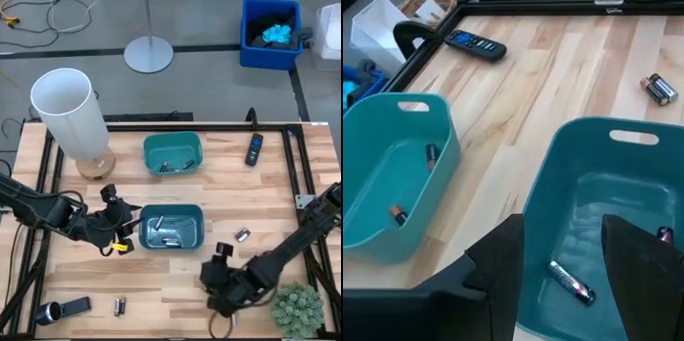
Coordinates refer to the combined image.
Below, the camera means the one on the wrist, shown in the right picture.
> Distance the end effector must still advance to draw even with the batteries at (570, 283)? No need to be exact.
0.14 m
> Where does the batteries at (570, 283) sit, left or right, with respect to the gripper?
right
